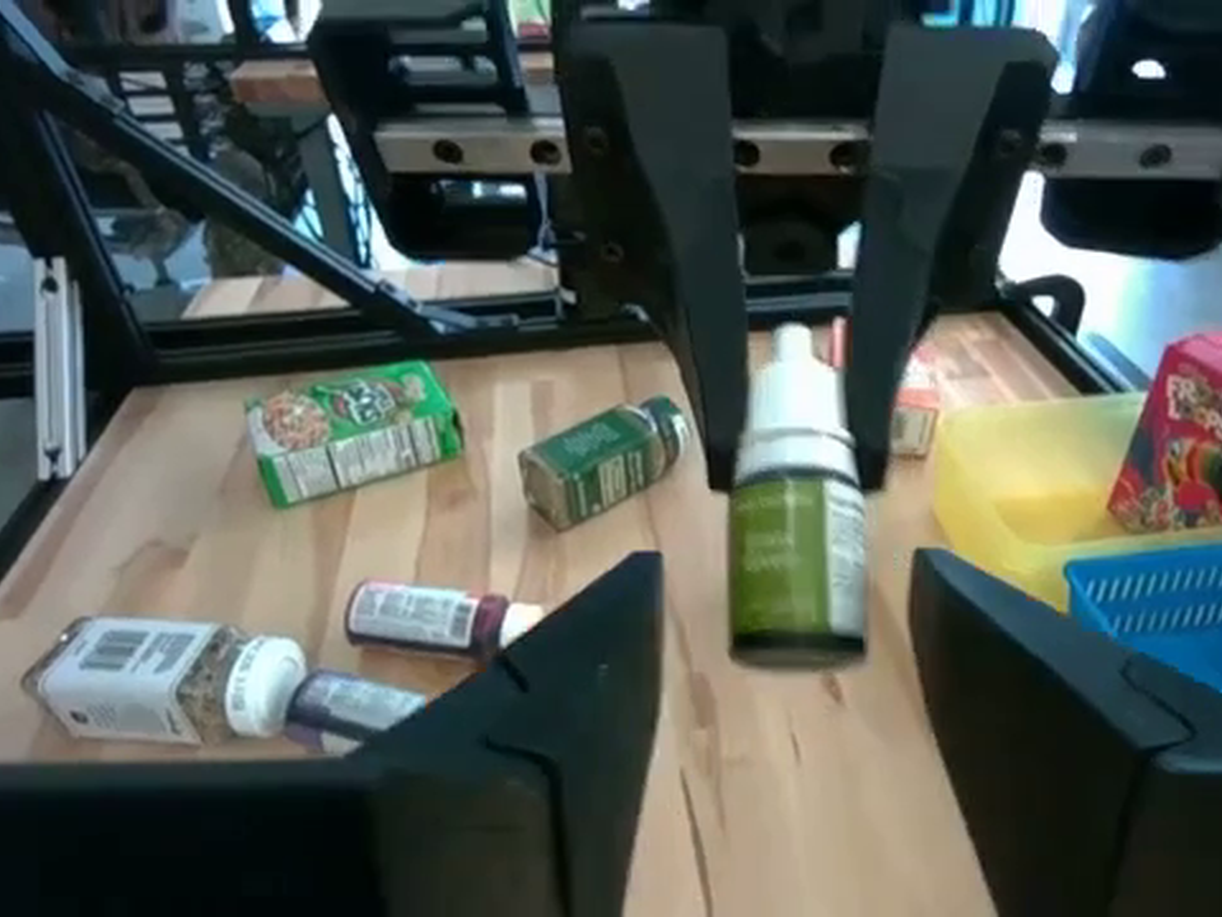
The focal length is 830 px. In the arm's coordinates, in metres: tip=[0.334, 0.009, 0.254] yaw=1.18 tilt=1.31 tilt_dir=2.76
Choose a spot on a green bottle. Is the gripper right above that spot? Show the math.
Green bottle: pixel (798, 551)
Spot straight below the gripper: (804, 594)
Gap right in the picture ≈ -0.001 m
Gap up in the picture ≈ -0.005 m (measured parallel to the ground, though from here the point appears above the landing spot)
Picture right, in the arm's axes = (cos(yaw), sin(yaw)) = (cos(1.18), sin(1.18)) = (0.381, 0.925)
Picture up, in the arm's axes = (-sin(yaw), cos(yaw)) = (-0.925, 0.381)
Move = gap right · picture right + gap up · picture up = -0.001 · (0.381, 0.925) + (-0.005) · (-0.925, 0.381) = (0.004, -0.003) m
New position = tip + move = (0.334, 0.009) + (0.004, -0.003) = (0.338, 0.006) m
Distance to move = √(0.004² + (-0.003)²) = 0.005 m
Lined up (within 0.02 m)? 0.005 < 0.02, so yes
